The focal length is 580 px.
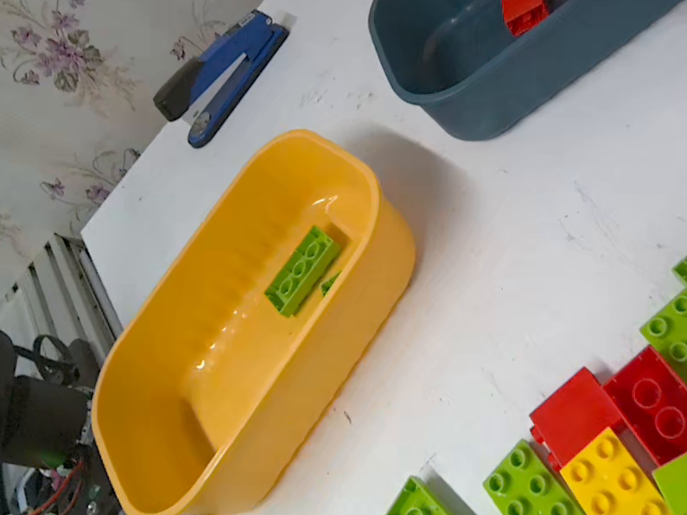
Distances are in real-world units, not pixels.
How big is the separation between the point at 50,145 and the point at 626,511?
2.409ft

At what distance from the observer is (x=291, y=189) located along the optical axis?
0.48 meters

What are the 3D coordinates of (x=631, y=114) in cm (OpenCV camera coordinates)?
(18.3, -8.5, 33.8)

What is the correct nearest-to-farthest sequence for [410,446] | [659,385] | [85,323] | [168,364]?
[659,385]
[410,446]
[168,364]
[85,323]

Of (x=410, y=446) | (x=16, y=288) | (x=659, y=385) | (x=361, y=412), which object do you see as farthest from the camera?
(x=16, y=288)

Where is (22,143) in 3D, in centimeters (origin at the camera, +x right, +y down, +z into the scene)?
(-35.3, -12.4, 75.4)

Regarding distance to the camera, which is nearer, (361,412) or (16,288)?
(361,412)

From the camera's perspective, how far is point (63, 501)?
0.52 m

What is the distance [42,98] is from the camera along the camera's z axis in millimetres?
742

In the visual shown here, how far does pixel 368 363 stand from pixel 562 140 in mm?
190

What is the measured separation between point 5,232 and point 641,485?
2.500 ft

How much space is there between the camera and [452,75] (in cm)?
45.7

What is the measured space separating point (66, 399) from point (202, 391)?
0.408ft

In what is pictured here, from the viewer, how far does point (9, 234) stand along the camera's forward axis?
789 mm

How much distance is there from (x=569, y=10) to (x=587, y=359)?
191 mm

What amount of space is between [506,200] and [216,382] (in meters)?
0.27

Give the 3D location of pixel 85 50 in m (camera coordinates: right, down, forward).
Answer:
(-0.284, -0.225, 0.741)

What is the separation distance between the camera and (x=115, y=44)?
2.465 feet

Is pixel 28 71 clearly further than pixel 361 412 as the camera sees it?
Yes

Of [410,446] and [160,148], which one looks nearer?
[410,446]

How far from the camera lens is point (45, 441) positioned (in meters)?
0.52

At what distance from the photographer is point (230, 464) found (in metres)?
0.36

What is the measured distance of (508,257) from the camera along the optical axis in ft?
1.17
